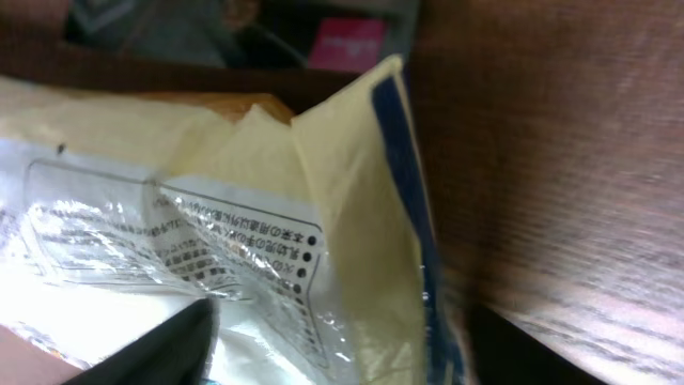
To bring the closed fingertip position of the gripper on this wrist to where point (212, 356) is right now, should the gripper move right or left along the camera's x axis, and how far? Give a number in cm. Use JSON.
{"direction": "left", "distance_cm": 3.4}

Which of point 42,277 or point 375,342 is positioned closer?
point 375,342

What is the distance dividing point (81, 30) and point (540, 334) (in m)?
0.17

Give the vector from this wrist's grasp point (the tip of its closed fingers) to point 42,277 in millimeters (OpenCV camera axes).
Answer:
(-90, -9, 9)

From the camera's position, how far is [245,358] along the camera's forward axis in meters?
0.09

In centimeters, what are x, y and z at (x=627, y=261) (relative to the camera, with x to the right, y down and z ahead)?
(6.7, 1.6, 7.9)

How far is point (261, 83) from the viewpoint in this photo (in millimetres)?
97

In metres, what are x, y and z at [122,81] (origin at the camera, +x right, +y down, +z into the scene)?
(-0.072, -0.036, 0.114)

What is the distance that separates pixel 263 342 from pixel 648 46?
0.10 meters

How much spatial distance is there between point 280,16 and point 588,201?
0.09 m

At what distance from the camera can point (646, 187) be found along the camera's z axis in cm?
7.3

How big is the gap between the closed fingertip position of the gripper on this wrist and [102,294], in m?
0.07

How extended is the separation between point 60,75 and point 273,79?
0.09 m

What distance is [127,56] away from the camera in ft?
0.36

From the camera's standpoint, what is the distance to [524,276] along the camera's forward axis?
0.290 ft

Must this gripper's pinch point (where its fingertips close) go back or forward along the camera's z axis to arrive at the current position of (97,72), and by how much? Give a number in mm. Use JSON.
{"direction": "forward", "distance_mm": 22}

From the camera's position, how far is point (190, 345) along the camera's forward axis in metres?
0.08

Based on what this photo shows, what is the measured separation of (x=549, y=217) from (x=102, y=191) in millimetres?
107

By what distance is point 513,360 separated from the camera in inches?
2.61

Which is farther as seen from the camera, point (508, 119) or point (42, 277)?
point (42, 277)

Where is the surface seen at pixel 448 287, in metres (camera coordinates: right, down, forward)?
(0.031, 0.027, 0.097)

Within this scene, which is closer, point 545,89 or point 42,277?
point 545,89

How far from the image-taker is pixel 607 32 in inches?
2.66

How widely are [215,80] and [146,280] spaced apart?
0.06 meters

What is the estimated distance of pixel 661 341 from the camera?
3.23 inches
